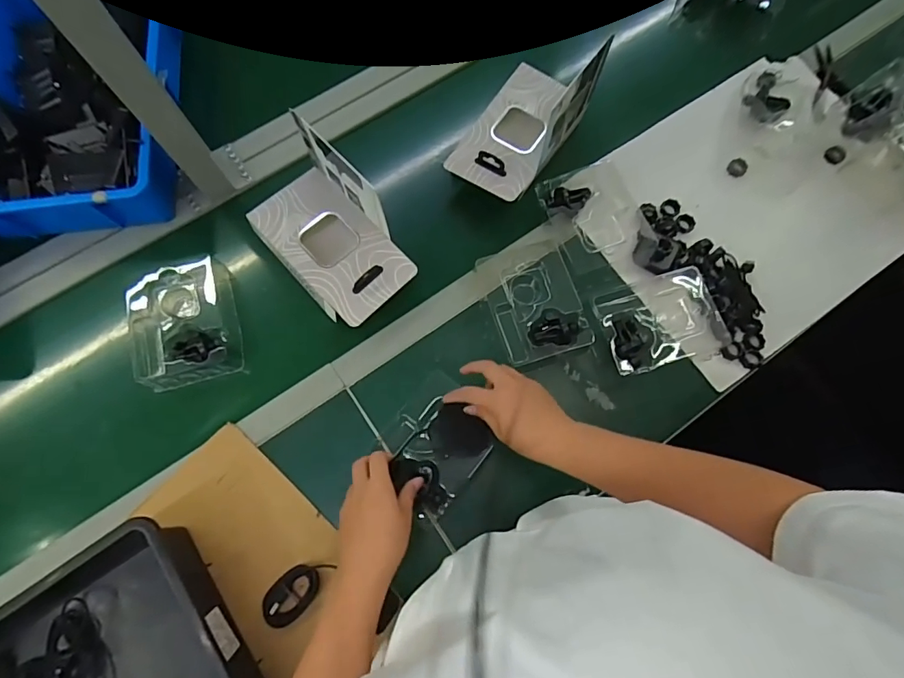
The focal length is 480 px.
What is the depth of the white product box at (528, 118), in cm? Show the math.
Edges: (613, 35), (490, 193)
Real size ≈ 28.5 cm
Size in the image = √((613 − 490)² + (193 − 35)²) = 200 px
Depth = focal length × real size ÷ size in the image = 480 × 28.5 ÷ 200 = 68.4 cm
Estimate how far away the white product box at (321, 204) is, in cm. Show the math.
Edges: (291, 110), (357, 326)
Real size ≈ 30.6 cm
Size in the image = √((357 − 291)² + (326 − 110)²) = 226 px
Depth = focal length × real size ÷ size in the image = 480 × 30.6 ÷ 226 = 65.0 cm
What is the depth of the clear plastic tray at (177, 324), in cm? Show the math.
Edges: (167, 266), (194, 384)
Real size ≈ 16.3 cm
Size in the image = √((194 − 167)² + (384 − 266)²) = 121 px
Depth = focal length × real size ÷ size in the image = 480 × 16.3 ÷ 121 = 64.7 cm
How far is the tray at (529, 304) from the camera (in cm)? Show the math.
Edges: (516, 249), (558, 355)
Real size ≈ 15.4 cm
Size in the image = √((558 − 516)² + (355 − 249)²) = 114 px
Depth = focal length × real size ÷ size in the image = 480 × 15.4 ÷ 114 = 64.8 cm
